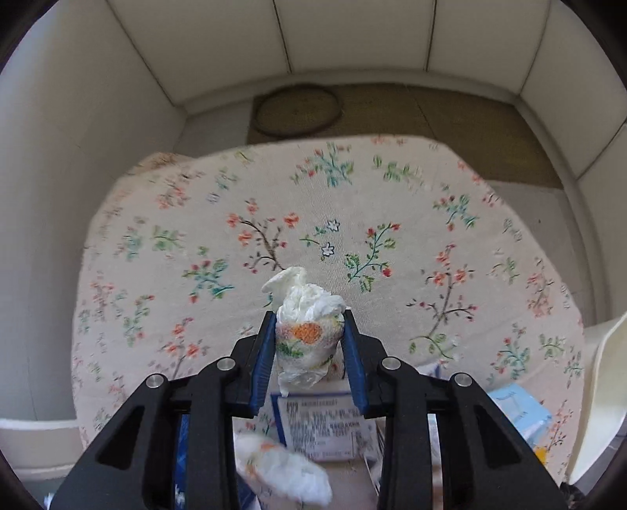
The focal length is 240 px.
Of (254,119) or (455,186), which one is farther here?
(254,119)

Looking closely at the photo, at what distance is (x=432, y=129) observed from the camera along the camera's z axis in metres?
0.505

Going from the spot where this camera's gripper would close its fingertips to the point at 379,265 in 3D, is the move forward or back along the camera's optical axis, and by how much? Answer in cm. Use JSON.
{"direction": "forward", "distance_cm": 2.8}

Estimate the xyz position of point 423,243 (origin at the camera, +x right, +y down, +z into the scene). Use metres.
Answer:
(0.082, -0.011, 0.159)

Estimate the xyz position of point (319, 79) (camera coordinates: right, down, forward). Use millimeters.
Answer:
(32, -533, 571)

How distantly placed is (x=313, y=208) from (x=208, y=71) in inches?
25.99

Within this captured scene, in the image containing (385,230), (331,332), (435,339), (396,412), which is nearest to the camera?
(396,412)

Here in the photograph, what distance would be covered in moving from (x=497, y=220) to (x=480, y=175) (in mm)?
423

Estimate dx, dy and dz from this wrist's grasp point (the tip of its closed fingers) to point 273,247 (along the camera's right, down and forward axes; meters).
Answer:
(-0.025, -0.045, 0.038)

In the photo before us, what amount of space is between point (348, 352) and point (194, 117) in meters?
0.883

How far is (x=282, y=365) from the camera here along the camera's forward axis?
0.355 feet

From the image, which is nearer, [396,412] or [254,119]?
[396,412]

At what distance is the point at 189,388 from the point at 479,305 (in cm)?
18.3

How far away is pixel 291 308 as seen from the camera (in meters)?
0.113

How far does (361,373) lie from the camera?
7.3 centimetres

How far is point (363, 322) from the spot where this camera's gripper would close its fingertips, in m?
0.039

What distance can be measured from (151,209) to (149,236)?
0.029 meters

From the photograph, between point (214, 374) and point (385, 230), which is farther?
point (385, 230)

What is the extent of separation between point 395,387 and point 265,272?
117mm

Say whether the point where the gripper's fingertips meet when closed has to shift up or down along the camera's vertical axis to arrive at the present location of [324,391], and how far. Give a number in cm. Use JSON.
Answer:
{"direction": "down", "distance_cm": 3.7}

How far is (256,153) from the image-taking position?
0.193 metres

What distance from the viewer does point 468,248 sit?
0.509ft

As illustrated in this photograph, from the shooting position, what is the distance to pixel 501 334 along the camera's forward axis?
0.437ft

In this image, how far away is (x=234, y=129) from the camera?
1.966 ft

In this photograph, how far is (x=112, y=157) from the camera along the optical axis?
38.1cm

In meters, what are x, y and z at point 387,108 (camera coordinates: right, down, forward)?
(0.217, -0.412, 0.543)

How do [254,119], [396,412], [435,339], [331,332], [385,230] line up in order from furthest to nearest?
[254,119], [385,230], [435,339], [331,332], [396,412]
